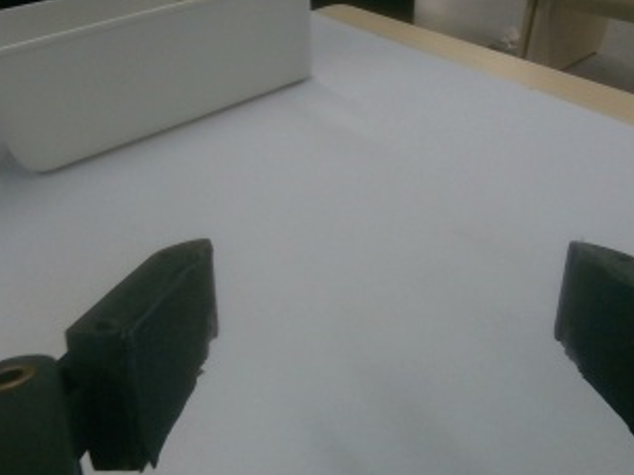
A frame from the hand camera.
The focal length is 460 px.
(1) How far into the scene is the tub at (132, 68), counting from the camera?
Solution: Approx. 34.7 centimetres
(2) How far would I have to move to get from the tub at (132, 68) to the point at (317, 314) in a straight line?
Solution: Approx. 24.2 centimetres
(3) Tell me if the point at (17, 116) is beyond 21 centimetres from the camera. Answer yes or no.
Solution: Yes
(4) How far apart, point to point, are the point at (17, 116) and the point at (141, 231)?
Solution: Approx. 12.4 centimetres
